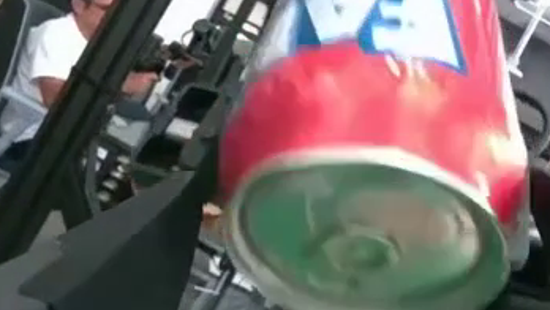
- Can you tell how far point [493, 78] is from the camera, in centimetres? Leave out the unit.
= 10.3
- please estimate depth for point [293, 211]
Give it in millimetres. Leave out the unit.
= 99
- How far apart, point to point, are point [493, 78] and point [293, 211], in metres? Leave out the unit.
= 0.050
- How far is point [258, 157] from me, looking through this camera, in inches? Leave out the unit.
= 3.7
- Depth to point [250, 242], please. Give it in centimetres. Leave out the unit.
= 10.8
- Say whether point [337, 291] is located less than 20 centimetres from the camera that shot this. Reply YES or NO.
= YES
